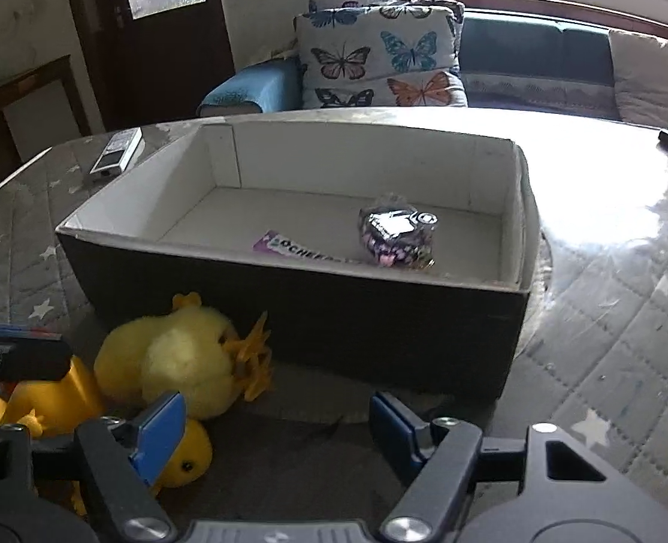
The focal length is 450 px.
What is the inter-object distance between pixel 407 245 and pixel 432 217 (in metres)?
0.03

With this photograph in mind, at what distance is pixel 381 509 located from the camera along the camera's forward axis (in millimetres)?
173

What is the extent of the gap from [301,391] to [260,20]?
2.03 metres

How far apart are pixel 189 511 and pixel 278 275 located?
0.383 ft

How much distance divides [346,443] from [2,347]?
0.507 feet

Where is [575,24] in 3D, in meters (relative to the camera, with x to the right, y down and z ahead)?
(1.112, -1.094, 1.551)

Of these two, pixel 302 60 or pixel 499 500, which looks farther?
pixel 302 60

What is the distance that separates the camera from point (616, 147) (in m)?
0.48

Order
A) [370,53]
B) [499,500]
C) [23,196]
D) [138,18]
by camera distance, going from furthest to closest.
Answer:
[138,18], [370,53], [23,196], [499,500]

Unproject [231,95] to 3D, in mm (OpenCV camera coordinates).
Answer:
(-299, -539, 1260)

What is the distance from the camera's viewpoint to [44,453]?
7.4 centimetres

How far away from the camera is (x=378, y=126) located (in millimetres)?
340

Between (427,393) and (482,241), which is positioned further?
(482,241)

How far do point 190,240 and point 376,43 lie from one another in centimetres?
142.2

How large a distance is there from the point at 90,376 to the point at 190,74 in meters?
2.33

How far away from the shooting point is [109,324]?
0.28 meters

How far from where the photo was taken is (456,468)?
0.248 ft

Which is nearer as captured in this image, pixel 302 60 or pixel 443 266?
pixel 443 266

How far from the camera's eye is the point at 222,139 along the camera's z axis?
1.272 feet

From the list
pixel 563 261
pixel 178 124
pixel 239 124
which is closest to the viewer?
pixel 563 261

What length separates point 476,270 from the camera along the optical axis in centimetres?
29.2

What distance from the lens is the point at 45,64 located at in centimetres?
184.6

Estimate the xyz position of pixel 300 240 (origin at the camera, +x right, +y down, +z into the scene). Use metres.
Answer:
(-0.025, -0.024, 0.337)
